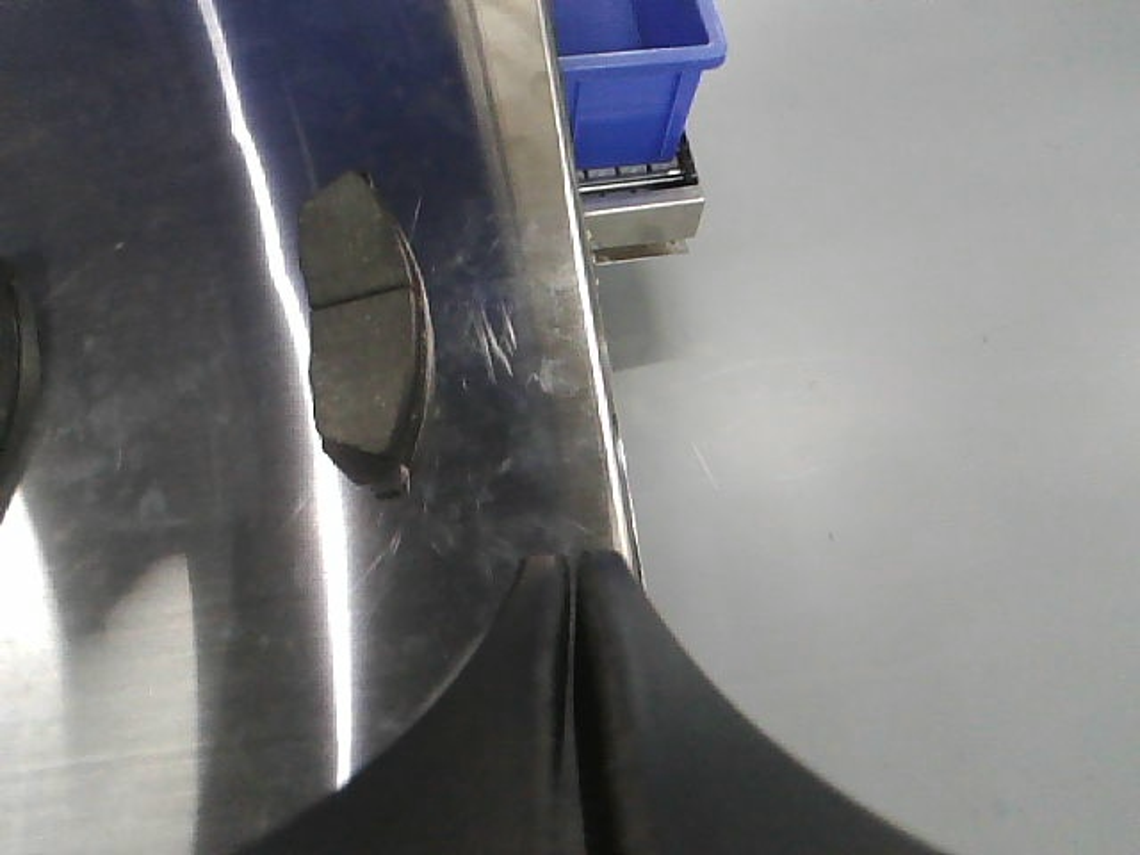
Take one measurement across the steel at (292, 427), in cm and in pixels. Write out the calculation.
True span ≈ 18.7 cm
Endpoints: (31, 427), (613, 427)
Span in the image = 613 − 31 = 582 px
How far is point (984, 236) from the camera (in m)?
1.25
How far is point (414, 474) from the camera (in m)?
0.26
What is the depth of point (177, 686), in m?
0.25
